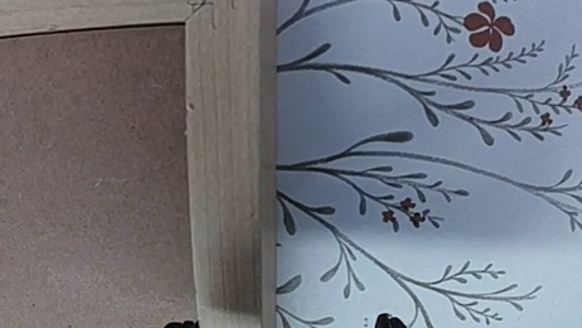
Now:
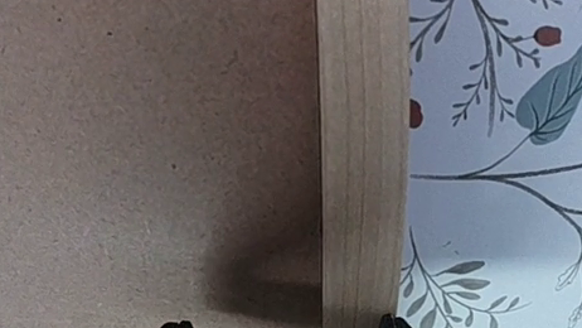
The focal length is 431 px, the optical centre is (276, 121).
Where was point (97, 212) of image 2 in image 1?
out of view
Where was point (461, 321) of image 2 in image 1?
out of view
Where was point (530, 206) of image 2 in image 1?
out of view
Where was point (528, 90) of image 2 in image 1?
out of view
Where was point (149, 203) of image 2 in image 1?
out of view
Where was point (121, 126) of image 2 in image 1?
out of view
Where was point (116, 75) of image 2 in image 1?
out of view
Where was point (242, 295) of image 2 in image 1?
out of view
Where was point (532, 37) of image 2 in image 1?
out of view
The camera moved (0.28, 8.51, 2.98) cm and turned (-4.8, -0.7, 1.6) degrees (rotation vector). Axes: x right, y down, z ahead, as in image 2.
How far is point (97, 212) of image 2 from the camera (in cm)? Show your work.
Match in image 1: out of view, so can't triangulate
Depth ≈ 10.9 cm
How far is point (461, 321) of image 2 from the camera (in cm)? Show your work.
Match in image 1: out of view, so can't triangulate
Depth ≈ 11.7 cm
